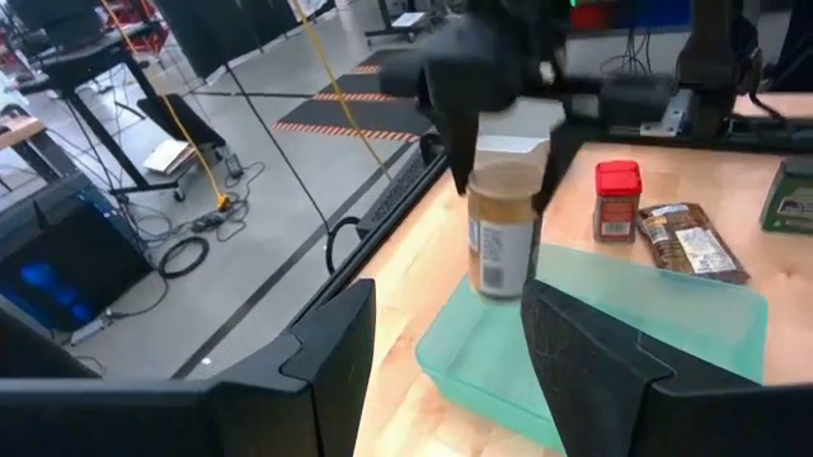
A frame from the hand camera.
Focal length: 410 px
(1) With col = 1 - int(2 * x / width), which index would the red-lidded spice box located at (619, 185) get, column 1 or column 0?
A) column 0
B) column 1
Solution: A
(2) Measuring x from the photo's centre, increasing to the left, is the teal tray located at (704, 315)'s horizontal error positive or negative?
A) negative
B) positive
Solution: A
